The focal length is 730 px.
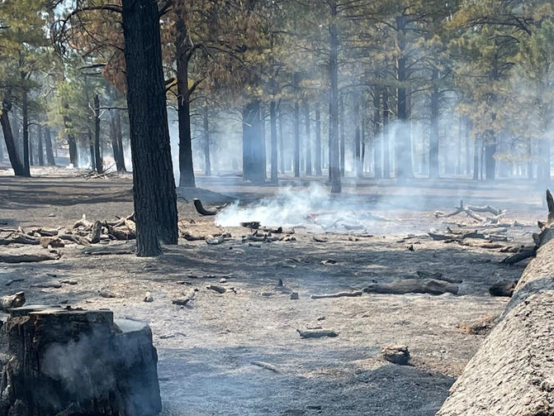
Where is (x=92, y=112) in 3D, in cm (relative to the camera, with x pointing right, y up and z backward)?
(-1292, 671, -5319)

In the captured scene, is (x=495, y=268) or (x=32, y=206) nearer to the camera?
(x=495, y=268)

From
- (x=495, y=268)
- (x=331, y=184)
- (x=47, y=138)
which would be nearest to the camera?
(x=495, y=268)

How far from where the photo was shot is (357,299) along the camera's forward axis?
911 centimetres

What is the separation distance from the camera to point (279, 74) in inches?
1551

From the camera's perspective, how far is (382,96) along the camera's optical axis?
47.3 meters

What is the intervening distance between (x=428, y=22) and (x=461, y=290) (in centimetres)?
2628

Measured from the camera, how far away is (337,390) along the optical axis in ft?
18.0

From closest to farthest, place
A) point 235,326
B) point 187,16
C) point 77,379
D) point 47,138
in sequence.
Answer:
point 77,379
point 235,326
point 187,16
point 47,138

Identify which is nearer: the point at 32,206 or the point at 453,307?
the point at 453,307

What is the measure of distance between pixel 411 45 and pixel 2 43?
61.4ft

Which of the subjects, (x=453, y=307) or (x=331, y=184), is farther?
(x=331, y=184)

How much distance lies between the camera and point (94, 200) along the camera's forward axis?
25188 millimetres

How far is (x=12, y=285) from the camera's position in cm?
986

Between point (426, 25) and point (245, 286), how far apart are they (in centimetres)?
2761

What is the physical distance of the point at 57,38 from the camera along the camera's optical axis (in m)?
12.7

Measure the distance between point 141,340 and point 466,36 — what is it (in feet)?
123

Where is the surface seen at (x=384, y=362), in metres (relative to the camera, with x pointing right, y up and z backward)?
(0.91, -1.32, -6.16)

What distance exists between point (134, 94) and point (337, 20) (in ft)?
60.3

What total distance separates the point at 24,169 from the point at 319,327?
40061 mm

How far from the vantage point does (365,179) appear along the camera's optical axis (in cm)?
4957

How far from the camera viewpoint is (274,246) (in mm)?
14148

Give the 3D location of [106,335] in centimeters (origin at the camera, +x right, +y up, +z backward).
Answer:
(-109, -81, -473)
